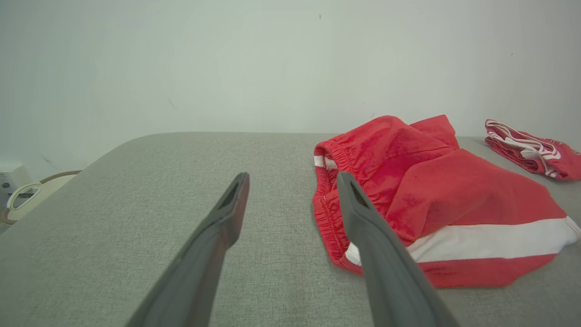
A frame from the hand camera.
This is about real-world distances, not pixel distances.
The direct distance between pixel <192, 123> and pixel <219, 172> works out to 354 mm.
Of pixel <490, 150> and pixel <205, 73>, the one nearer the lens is pixel <490, 150>.
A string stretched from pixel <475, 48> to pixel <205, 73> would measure 695 mm.
